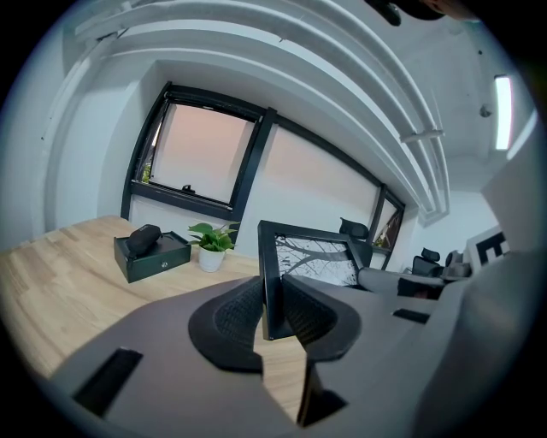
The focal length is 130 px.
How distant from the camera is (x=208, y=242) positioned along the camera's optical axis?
0.421m

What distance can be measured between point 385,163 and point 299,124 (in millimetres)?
927

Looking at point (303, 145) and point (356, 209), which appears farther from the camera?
point (356, 209)

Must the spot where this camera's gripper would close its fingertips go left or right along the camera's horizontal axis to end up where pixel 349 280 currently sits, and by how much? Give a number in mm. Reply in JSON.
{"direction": "right", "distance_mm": 86}

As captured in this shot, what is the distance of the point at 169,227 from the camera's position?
858 millimetres

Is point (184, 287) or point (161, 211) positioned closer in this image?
point (184, 287)

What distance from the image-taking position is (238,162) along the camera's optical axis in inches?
38.67

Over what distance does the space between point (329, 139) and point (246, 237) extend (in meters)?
1.151

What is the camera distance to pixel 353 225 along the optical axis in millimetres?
1075

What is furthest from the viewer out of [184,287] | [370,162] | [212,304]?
[370,162]

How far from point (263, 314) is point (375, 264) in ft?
8.473

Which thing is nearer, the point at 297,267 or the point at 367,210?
the point at 297,267

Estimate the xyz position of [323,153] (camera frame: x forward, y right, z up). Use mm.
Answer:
(1138, 502, 609)

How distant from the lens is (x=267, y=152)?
99.0cm

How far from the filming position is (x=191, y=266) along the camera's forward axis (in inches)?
16.69

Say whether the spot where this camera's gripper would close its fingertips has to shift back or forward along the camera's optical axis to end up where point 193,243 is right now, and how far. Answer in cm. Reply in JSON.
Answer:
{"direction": "forward", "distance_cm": 28.6}

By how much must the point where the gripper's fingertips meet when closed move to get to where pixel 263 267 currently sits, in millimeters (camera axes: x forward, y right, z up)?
(2, -16, 7)

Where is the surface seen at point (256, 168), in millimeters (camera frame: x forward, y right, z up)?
(903, -110, 341)

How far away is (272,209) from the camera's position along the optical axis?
42.13 inches

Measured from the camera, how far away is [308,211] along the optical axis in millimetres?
1185

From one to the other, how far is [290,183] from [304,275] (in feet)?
3.382

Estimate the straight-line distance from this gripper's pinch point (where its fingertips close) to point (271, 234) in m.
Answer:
0.041

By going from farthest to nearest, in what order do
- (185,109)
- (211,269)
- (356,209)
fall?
(356,209) → (185,109) → (211,269)

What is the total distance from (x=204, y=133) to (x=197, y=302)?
117.5 cm

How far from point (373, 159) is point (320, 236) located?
141.7cm

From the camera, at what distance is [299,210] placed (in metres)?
1.153

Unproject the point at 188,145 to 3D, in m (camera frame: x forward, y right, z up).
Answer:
(0.855, -0.671, 0.563)
